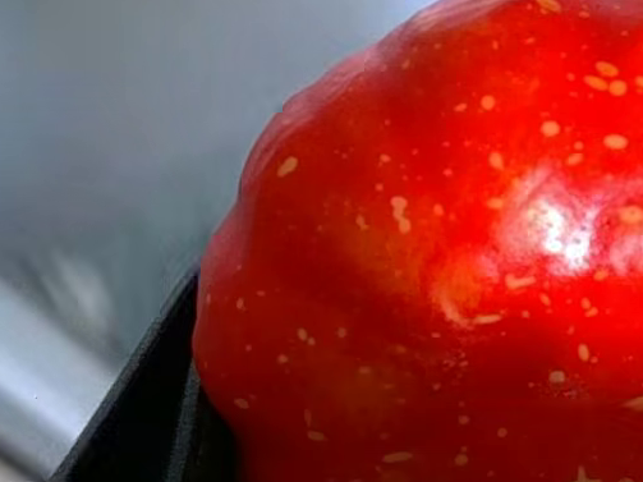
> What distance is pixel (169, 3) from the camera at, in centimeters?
30.6 cm.
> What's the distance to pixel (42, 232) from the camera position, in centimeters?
34.5 cm.
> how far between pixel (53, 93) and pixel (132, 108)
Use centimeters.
2.7 cm.
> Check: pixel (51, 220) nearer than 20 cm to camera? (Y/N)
N.
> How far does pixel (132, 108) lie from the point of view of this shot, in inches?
12.8 in.
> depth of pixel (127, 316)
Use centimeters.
49.3 cm.
